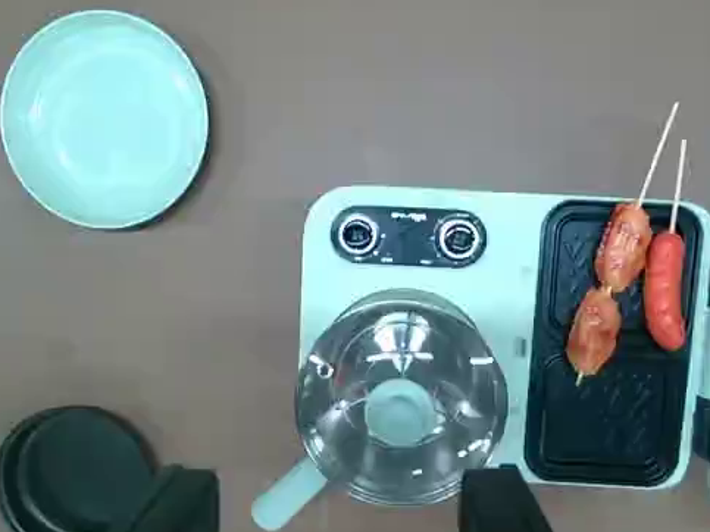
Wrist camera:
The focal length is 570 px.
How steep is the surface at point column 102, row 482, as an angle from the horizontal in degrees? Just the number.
4
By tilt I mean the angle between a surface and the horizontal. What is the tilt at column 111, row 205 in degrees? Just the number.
20
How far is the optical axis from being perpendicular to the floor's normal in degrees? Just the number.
84
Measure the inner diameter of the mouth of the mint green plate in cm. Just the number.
18
